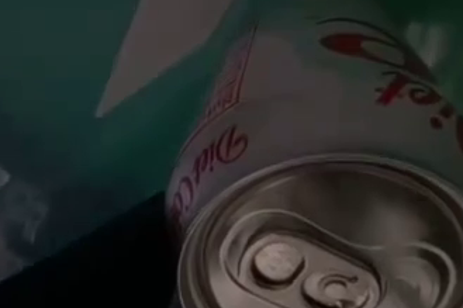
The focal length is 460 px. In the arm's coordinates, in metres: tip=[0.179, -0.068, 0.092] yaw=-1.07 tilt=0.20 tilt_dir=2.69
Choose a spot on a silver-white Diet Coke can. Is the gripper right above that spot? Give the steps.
Silver-white Diet Coke can: pixel (334, 179)
Where the gripper would land: (315, 211)
Offset right in the image ≈ 0.004 m
Offset up in the image ≈ 0.024 m
Image right, in the arm's axes = (cos(yaw), sin(yaw)) = (cos(-1.07), sin(-1.07)) = (0.480, -0.877)
Image up, in the arm's axes = (-sin(yaw), cos(yaw)) = (0.877, 0.480)
Move = offset right × image right + offset up × image up = 0.004 × (0.480, -0.877) + 0.024 × (0.877, 0.480) = (0.023, 0.008) m
Target = tip + move = (0.179, -0.068) + (0.023, 0.008) = (0.202, -0.060) m
Distance to move = √(0.023² + 0.008²) = 0.024 m
Lined up (within 0.02 m)? 0.024 ≥ 0.02, so no
